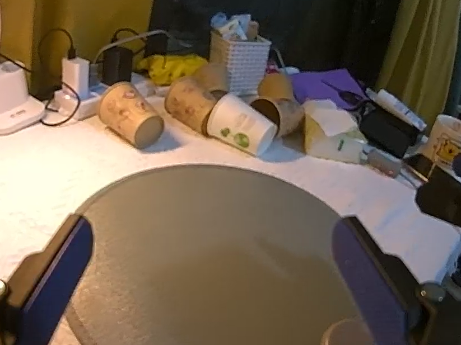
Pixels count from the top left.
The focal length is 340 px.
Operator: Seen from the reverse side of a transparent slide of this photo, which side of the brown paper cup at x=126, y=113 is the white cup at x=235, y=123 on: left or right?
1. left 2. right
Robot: 1
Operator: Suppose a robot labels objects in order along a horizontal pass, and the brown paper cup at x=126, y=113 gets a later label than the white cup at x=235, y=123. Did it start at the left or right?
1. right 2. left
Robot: 1
